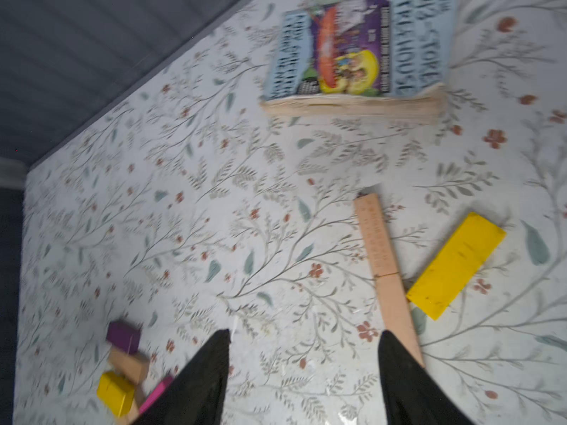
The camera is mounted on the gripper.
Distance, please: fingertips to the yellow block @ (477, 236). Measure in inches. 7.2 in
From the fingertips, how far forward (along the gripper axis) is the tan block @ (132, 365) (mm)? 150 mm
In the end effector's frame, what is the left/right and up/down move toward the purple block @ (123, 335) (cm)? left 27.7 cm, down 23.4 cm
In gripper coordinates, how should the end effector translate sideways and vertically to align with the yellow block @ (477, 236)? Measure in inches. right 5.7 in, down 0.9 in
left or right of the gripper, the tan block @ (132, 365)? left
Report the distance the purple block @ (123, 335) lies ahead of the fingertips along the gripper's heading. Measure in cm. 17.8 cm
